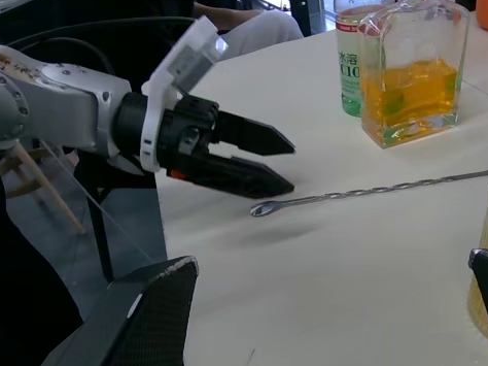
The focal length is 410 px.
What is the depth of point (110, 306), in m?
0.07
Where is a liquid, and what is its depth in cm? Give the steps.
Position in the image: (410, 100)
Edges: (362, 108), (455, 97)
Apparent size = √((455 - 362)² + (108 - 97)²) = 94 px
Actual size ≈ 9.4 cm
Distance = focal length · actual size / apparent size = 410 · 9.4 / 94 = 41.0 cm
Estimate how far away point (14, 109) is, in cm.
27.3
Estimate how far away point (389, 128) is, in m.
0.41
